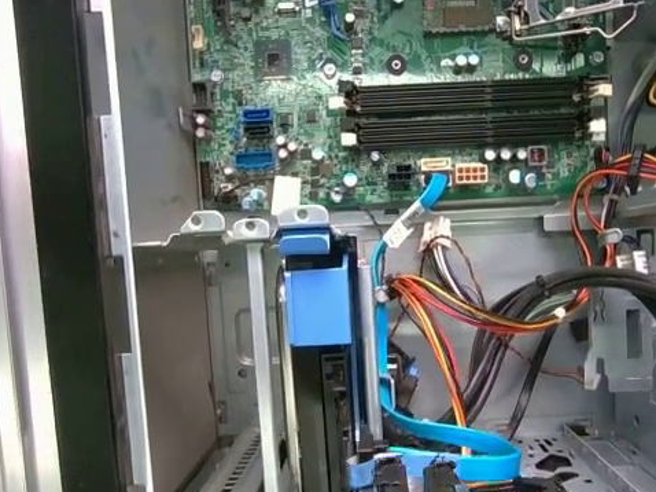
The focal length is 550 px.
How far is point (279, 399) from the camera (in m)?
0.20
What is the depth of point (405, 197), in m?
0.33
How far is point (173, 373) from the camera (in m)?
0.27
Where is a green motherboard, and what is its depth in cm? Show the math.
Position in the image: (356, 74)
Edge pixels: (194, 81), (590, 81)
Span in pixels = 590 − 194 = 396 px
Physical span ≈ 23.1 cm
Distance from the camera = focal length × physical span ÷ span in pixels = 550 × 23.1 ÷ 396 = 32.1 cm
